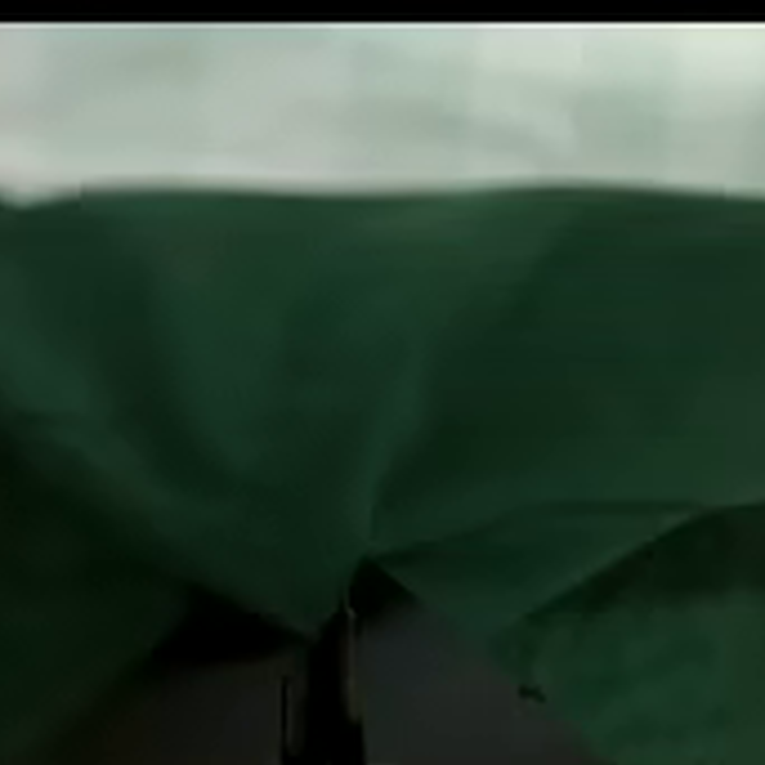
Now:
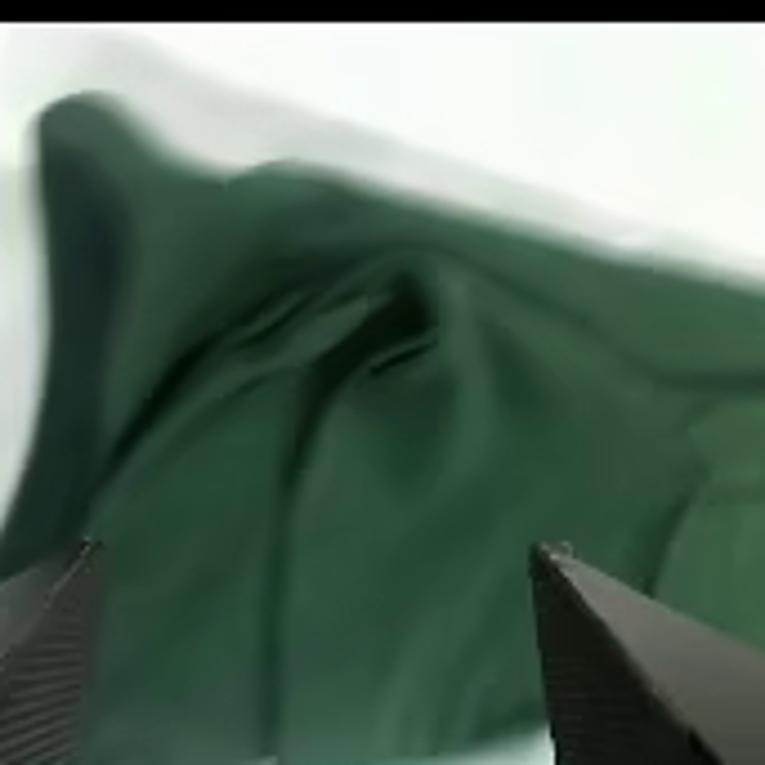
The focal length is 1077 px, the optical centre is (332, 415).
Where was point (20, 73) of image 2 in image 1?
out of view
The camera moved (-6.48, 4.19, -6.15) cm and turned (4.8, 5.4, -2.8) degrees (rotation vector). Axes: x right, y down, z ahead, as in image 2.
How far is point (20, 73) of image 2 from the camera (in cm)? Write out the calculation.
Match in image 1: out of view, so can't triangulate
Depth by eye: about 25.7 cm
